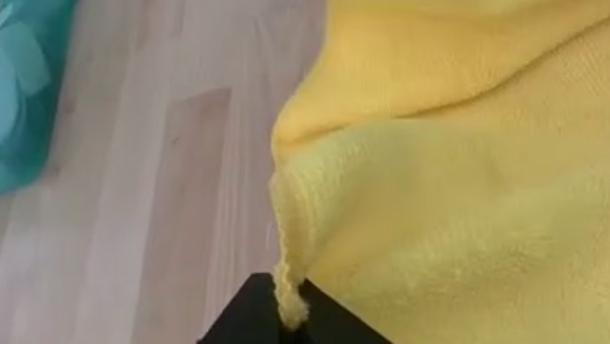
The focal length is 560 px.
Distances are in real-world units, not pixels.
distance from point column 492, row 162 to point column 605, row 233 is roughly 4.0 centimetres
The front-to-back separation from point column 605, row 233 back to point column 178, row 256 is 11.8 centimetres.
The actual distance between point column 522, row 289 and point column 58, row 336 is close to 26.5 centimetres.
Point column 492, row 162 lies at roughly 20.1 centimetres from the camera.
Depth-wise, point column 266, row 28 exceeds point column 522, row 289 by 15.6 centimetres.
